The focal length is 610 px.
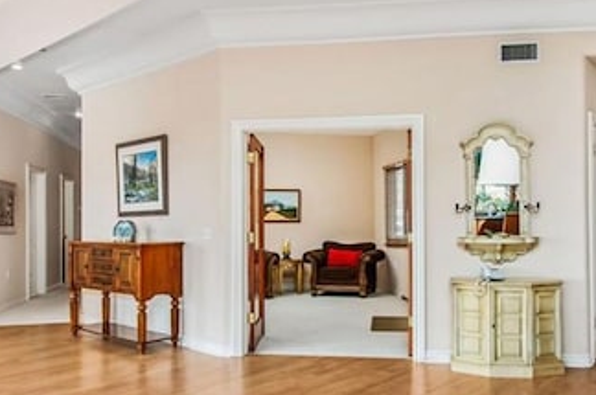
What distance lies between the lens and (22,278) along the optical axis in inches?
344

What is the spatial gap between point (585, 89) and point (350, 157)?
217 inches

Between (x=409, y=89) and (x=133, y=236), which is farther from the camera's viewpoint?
(x=133, y=236)

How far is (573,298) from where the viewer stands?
4.53m

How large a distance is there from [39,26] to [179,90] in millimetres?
1545

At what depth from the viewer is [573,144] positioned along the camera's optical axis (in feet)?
15.0

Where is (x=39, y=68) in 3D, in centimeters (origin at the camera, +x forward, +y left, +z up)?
(691, 275, 139)

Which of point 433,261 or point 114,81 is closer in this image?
point 433,261

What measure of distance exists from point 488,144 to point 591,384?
1.92m

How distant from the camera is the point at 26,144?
28.8ft

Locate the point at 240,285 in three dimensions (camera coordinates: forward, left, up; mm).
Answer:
(5144, 466, -740)

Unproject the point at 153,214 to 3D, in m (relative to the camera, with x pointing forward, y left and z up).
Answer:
(6.03, 1.37, -0.16)

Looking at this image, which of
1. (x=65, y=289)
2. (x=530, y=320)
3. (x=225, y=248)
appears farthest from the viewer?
(x=65, y=289)

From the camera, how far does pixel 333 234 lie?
9.90 m

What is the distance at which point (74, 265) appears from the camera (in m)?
6.15

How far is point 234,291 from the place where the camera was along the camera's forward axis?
5.15 metres

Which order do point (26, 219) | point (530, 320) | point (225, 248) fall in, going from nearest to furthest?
point (530, 320) → point (225, 248) → point (26, 219)

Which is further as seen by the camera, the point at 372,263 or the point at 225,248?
the point at 372,263

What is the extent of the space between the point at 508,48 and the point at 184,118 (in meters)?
2.90

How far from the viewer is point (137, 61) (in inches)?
241

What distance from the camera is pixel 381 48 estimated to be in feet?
16.2

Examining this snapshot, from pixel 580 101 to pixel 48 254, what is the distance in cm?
857

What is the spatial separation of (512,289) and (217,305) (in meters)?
2.47
